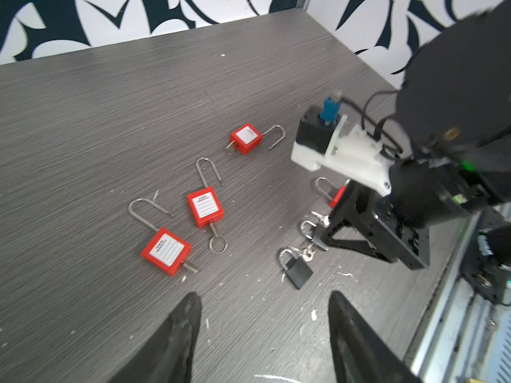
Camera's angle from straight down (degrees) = 30
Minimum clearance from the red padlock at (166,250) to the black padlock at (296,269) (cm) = 11
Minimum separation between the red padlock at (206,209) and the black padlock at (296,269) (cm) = 8
